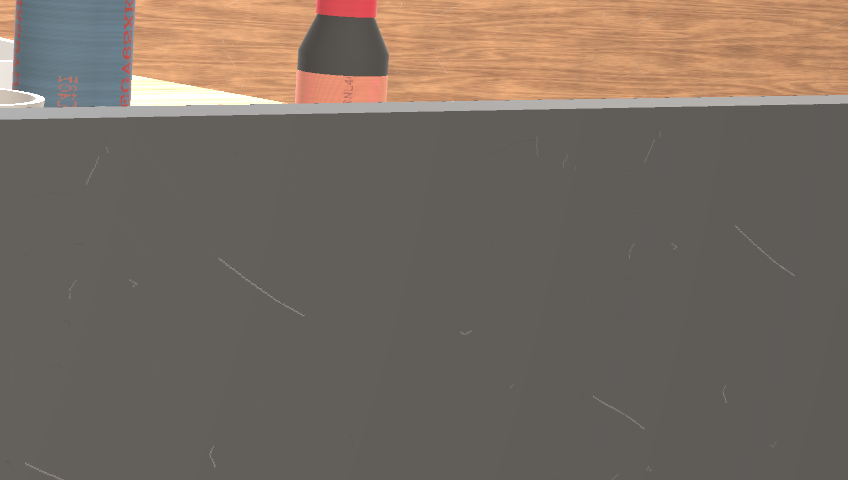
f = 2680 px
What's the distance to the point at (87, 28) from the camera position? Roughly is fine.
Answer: 46 in
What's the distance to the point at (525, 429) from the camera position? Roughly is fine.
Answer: 27 in
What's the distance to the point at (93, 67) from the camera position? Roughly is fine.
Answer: 46 in
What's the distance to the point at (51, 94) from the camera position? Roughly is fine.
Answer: 46 in
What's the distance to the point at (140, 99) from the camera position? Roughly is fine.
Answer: 68 in
